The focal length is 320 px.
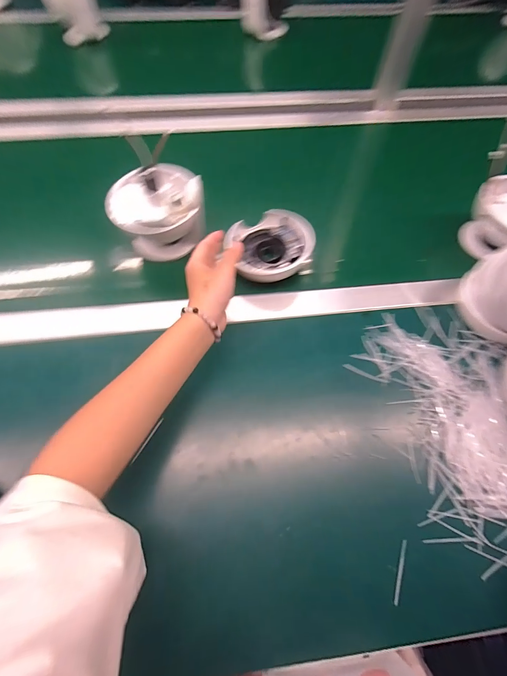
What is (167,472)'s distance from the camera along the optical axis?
0.336 metres

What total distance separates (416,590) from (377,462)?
4.55 inches

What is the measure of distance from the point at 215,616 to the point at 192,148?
926mm

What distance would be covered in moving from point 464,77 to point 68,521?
1.579 meters

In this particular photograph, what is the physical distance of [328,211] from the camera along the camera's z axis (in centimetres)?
97.0

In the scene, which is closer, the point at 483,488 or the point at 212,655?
the point at 212,655

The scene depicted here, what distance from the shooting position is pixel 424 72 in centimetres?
115.0

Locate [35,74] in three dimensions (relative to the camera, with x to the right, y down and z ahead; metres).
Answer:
(-0.745, -0.899, 1.082)

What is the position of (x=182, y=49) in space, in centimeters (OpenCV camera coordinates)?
(-20.8, -84.1, 92.4)

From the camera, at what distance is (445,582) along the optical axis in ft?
0.995

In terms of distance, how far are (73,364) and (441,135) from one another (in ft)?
2.998

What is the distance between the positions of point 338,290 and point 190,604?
0.424m

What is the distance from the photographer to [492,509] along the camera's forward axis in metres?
0.332

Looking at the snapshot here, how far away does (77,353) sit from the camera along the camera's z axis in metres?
0.408

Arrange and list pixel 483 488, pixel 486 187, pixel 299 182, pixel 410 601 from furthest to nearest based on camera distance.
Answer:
pixel 299 182 > pixel 486 187 > pixel 483 488 > pixel 410 601

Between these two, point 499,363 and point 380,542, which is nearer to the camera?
point 380,542

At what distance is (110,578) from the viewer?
0.184 meters

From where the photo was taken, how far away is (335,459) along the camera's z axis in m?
0.353

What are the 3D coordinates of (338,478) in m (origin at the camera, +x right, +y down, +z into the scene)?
(0.093, 0.152, 0.345)

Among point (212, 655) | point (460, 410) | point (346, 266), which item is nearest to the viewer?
point (212, 655)

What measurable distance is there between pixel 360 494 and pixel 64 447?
289 millimetres

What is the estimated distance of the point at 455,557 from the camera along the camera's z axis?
1.025 feet

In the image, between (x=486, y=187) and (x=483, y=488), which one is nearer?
(x=483, y=488)
